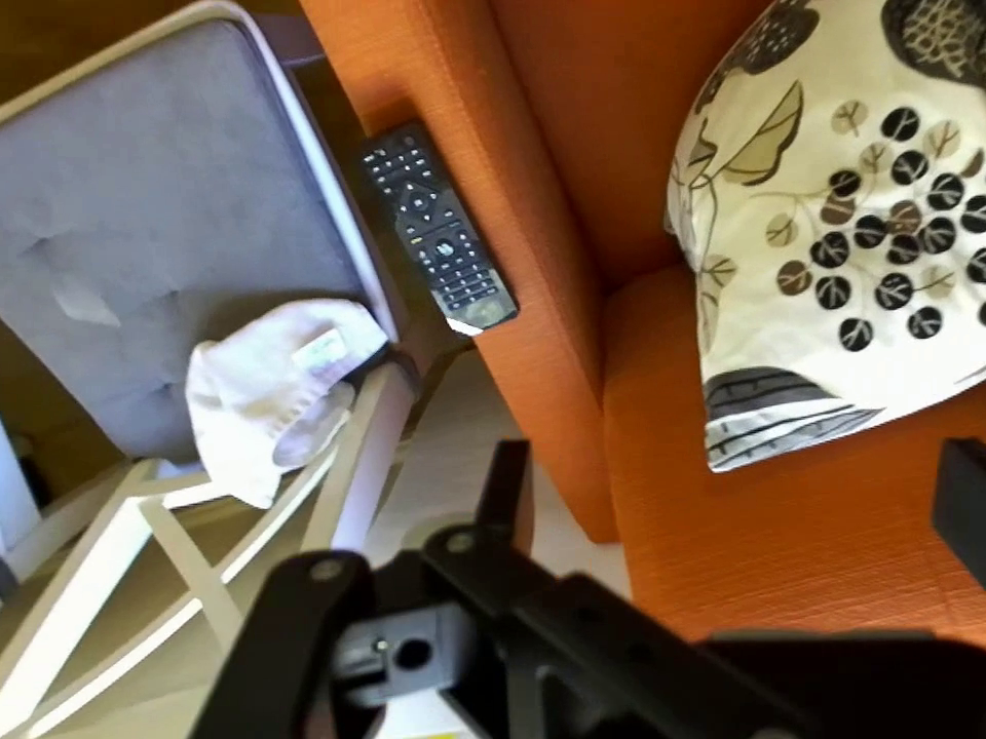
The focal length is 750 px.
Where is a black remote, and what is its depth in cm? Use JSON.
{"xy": [441, 225], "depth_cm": 54.3}
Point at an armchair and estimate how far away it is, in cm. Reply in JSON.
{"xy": [808, 555], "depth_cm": 46.5}
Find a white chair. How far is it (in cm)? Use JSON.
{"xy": [140, 186], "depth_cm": 76.0}
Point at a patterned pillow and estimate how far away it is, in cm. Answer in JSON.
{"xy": [889, 225], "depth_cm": 43.0}
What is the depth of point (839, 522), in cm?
47.1
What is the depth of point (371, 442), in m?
0.732
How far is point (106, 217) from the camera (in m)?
0.776
